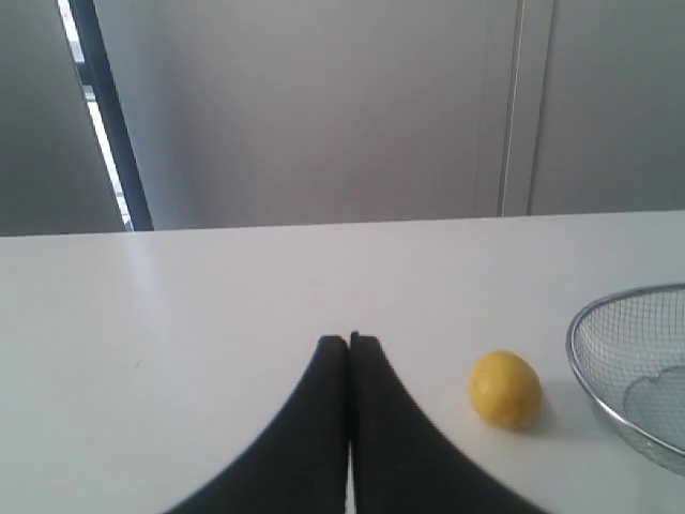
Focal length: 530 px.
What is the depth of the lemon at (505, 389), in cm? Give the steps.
Physical size ≈ 6.0 cm
Edges: (505, 350), (505, 429)
Apparent size = 429 - 350 = 79 px
Distance from the camera = focal length · physical size / apparent size = 530 · 6.0 / 79 = 40.3 cm
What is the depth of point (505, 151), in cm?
105.3
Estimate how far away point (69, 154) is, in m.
1.097
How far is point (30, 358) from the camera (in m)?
0.550
